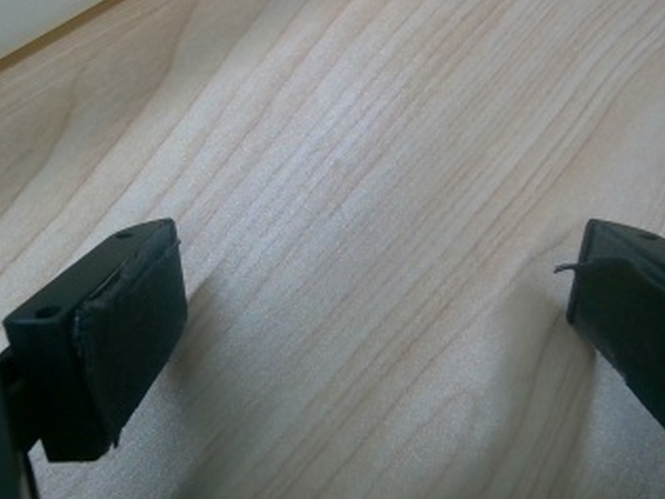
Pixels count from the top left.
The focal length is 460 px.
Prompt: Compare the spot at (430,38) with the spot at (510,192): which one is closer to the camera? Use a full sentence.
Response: In this photo, of the spot at (430,38) and the spot at (510,192), the one closer to the camera is the spot at (510,192).

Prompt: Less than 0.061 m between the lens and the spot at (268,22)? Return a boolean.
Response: False

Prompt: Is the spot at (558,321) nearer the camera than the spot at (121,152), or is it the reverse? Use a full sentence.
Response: From the camera's viewpoint, the closer of the spot at (558,321) and the spot at (121,152) is the spot at (558,321).

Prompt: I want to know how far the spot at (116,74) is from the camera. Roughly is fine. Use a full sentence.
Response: From the lens, the spot at (116,74) is about 0.13 m away.

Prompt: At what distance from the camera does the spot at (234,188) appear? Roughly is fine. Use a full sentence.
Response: Seen from the camera, the spot at (234,188) lies at a depth of 0.11 m.

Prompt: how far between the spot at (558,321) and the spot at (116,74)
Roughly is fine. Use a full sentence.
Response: As the crow flies, the spot at (558,321) to the spot at (116,74) is 0.13 m.

